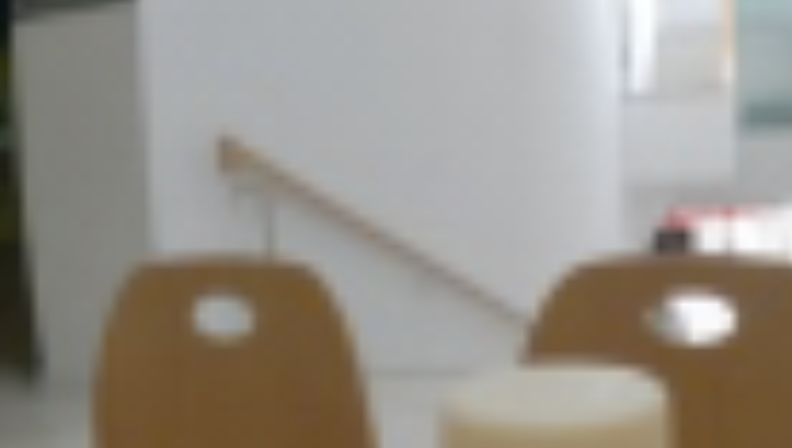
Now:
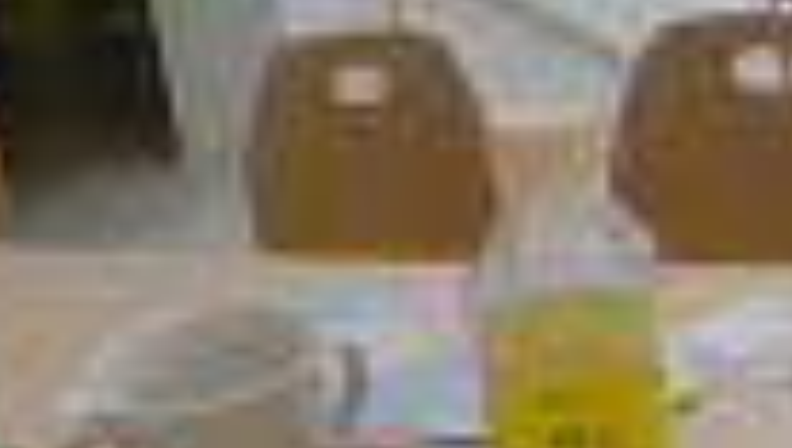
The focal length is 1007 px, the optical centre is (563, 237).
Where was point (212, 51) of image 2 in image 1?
[79, 268]
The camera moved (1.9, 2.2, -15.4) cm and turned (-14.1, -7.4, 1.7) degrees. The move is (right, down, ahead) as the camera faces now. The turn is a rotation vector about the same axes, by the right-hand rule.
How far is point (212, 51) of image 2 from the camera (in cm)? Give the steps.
Match in image 1: (79, 268)
Lens distortion: too large to triangulate
Depth ≈ 382.4 cm
